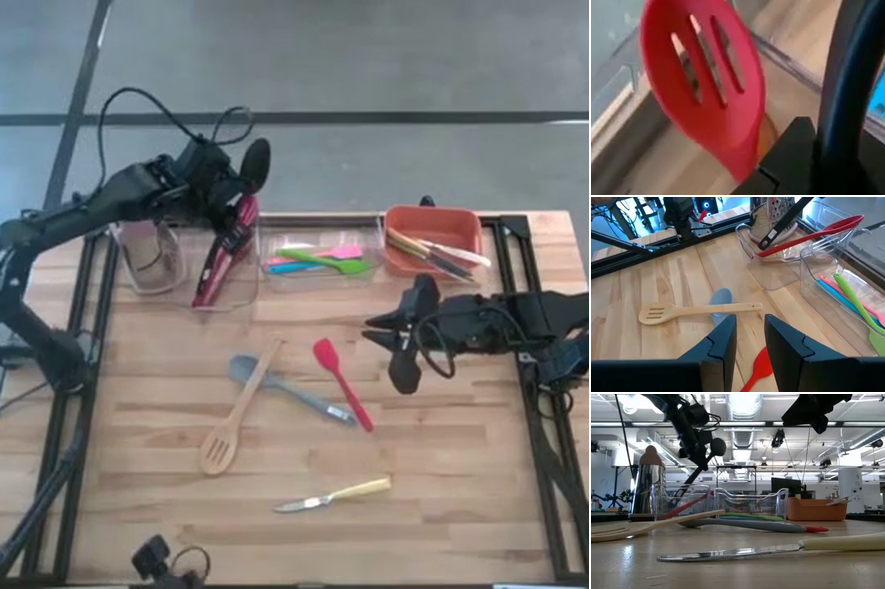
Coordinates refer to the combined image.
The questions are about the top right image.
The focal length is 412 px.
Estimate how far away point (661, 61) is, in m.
0.204
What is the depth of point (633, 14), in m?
1.272
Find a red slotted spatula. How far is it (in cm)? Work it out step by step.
Position in the image: (702, 80)
Edge pixels: (657, 99), (759, 61)
Size in pixels = √((759 − 657)² + (99 − 61)²) = 109 px
Actual size ≈ 5.6 cm
Distance from the camera = focal length × actual size / size in pixels = 412 × 5.6 / 109 = 21.2 cm
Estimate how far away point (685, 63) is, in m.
0.213
